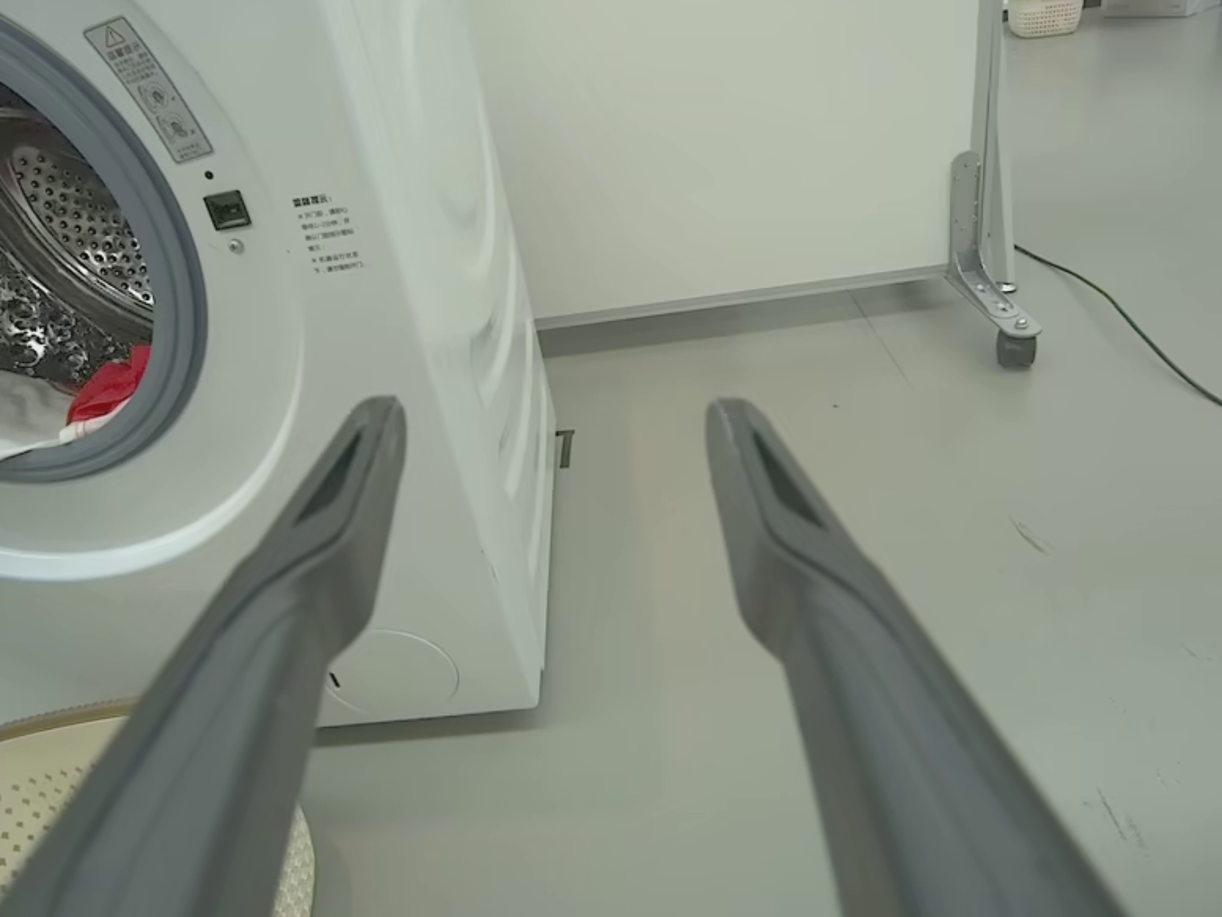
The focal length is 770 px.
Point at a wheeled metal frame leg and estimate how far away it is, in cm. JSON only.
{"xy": [1018, 329], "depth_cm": 91.5}
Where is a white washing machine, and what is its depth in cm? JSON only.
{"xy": [60, 2], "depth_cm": 37.3}
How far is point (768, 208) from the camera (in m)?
1.002
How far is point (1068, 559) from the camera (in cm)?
68.1
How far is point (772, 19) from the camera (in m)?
0.867
